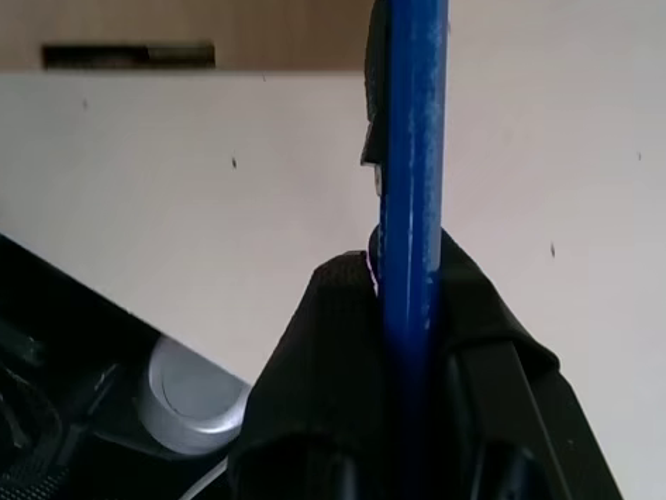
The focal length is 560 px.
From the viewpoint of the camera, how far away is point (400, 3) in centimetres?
6.3

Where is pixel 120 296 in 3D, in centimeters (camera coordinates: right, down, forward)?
(-8.5, 1.8, 22.8)

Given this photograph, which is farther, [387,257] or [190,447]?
[190,447]

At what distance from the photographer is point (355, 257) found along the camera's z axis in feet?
0.272

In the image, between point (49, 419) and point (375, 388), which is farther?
point (49, 419)

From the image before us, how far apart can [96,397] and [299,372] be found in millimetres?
339

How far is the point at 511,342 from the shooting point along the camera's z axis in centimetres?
6.5

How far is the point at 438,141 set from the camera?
0.217 feet

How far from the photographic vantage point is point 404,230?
2.60 inches

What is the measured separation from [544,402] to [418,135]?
0.033 m

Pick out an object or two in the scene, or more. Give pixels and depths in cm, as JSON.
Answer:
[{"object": "blue cutter", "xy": [416, 92], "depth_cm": 6.4}]

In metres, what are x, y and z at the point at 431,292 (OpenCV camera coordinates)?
(0.012, 0.005, 0.068)

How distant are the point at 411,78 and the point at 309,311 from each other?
0.032 metres

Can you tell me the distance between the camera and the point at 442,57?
0.212ft

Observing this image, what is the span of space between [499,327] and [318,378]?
0.87 inches

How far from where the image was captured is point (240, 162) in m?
0.172

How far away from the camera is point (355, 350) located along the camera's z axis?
0.066 metres

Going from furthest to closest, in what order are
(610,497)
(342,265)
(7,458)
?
(7,458), (342,265), (610,497)
